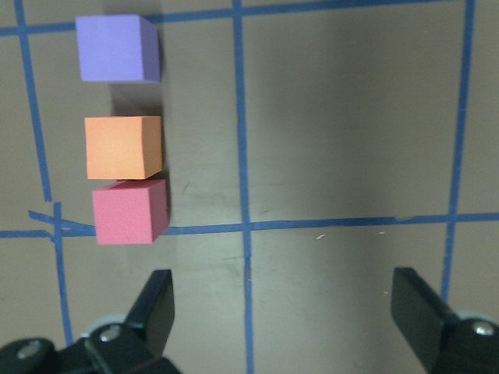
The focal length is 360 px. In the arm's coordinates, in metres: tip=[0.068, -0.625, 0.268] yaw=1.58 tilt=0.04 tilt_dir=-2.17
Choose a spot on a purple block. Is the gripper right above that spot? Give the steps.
Purple block: pixel (118, 46)
Where the gripper would land: (278, 176)
Error right in the image ≈ -0.149 m
Error up in the image ≈ 0.136 m
Image right, in the arm's axes = (cos(yaw), sin(yaw)) = (cos(1.58), sin(1.58)) = (-0.009, 1.000)
Image up, in the arm's axes = (-sin(yaw), cos(yaw)) = (-1.000, -0.009)
Move = error right * image right + error up * image up = -0.149 * (-0.009, 1.000) + 0.136 * (-1.000, -0.009) = (-0.135, -0.150) m
New position = tip + move = (0.068, -0.625) + (-0.135, -0.150) = (-0.067, -0.775) m
Distance to move = sqrt((-0.135)^2 + (-0.150)^2) = 0.202 m
Lined up (within 0.02 m)? 0.202 >= 0.02, so no
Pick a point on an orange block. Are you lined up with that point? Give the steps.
Orange block: pixel (123, 144)
Where the gripper would land: (278, 176)
Error right in the image ≈ -0.155 m
Error up in the image ≈ 0.044 m
Image right, in the arm's axes = (cos(yaw), sin(yaw)) = (cos(1.58), sin(1.58)) = (-0.009, 1.000)
Image up, in the arm's axes = (-sin(yaw), cos(yaw)) = (-1.000, -0.009)
Move = error right * image right + error up * image up = -0.155 * (-0.009, 1.000) + 0.044 * (-1.000, -0.009) = (-0.043, -0.155) m
New position = tip + move = (0.068, -0.625) + (-0.043, -0.155) = (0.025, -0.780) m
Distance to move = sqrt((-0.043)^2 + (-0.155)^2) = 0.161 m
Lined up (within 0.02 m)? 0.161 >= 0.02, so no
